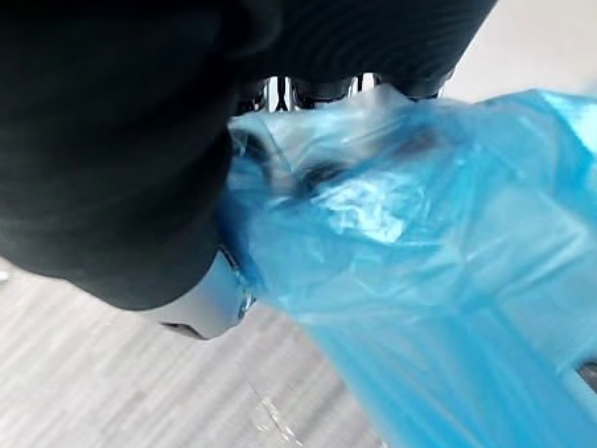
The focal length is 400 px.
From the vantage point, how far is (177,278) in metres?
0.09

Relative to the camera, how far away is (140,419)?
1.06m

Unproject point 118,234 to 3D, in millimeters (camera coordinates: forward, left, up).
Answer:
(67, 31, -2)

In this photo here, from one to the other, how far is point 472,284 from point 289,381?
821 millimetres

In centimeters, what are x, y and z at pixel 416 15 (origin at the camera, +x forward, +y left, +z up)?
(6.4, -1.9, 3.3)

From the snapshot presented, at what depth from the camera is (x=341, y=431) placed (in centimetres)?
73.8

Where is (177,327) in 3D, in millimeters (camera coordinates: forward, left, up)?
(112, 34, -29)

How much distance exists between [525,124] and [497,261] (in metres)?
0.04

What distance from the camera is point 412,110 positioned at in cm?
10.7

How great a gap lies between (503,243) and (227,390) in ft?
3.11

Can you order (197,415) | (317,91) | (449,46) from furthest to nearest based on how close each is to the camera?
(197,415) → (317,91) → (449,46)

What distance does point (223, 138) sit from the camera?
0.244 ft

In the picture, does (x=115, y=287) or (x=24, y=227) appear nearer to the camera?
(x=24, y=227)

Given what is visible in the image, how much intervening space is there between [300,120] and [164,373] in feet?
3.89

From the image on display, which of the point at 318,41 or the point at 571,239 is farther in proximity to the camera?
the point at 571,239

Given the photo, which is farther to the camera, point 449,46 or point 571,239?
point 571,239

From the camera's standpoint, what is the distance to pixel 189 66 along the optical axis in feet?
0.18

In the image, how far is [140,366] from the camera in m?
1.23

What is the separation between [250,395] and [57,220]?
3.058ft

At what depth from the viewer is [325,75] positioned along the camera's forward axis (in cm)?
7.7

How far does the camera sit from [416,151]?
106 millimetres

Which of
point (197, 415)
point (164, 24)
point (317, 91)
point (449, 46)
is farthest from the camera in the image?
point (197, 415)
